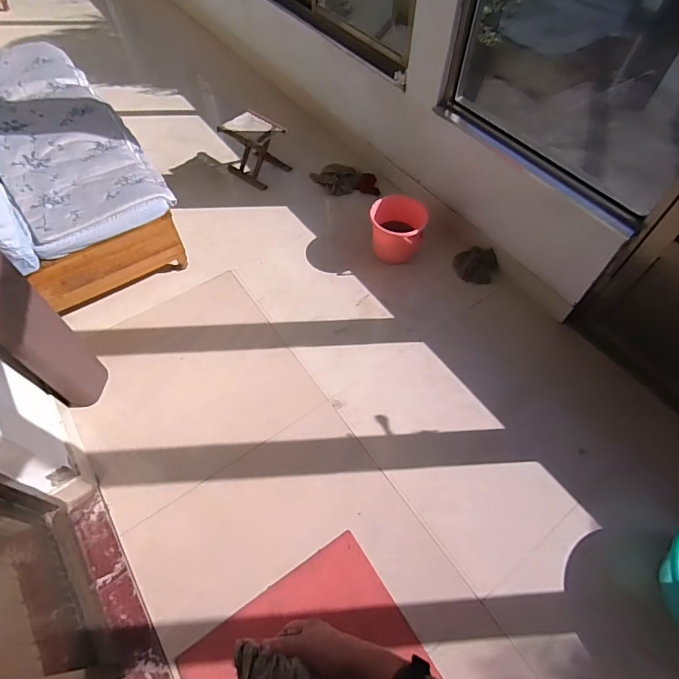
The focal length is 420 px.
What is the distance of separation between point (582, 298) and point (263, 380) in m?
1.30

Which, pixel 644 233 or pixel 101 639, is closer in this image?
pixel 101 639

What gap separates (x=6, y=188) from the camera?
1.58m

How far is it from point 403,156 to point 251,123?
757 millimetres

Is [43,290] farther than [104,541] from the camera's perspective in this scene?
Yes

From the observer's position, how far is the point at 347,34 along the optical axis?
79.11 inches

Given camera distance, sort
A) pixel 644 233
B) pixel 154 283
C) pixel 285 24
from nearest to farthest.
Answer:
pixel 644 233 < pixel 154 283 < pixel 285 24

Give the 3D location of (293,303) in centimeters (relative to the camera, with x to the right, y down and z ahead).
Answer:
(-19.7, -15.8, 182.5)

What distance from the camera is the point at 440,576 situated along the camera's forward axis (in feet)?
4.16

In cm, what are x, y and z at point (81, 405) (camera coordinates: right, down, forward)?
(-91.3, 22.9, 153.0)

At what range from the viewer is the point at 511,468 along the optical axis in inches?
57.75

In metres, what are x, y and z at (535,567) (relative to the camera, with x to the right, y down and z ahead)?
(0.619, 0.717, 1.344)

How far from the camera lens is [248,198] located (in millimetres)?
2224

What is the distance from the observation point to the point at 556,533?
4.450 feet

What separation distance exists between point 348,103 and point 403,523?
1988mm

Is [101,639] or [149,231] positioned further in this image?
[149,231]

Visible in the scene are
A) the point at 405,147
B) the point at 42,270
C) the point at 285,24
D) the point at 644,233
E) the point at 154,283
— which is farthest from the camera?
the point at 285,24

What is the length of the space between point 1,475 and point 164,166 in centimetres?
183.3

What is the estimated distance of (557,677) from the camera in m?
1.11

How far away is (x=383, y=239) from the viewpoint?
1786mm

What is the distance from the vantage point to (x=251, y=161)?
6.996 feet

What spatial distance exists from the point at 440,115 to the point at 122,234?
4.360 ft

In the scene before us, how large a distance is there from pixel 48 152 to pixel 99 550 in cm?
149.7
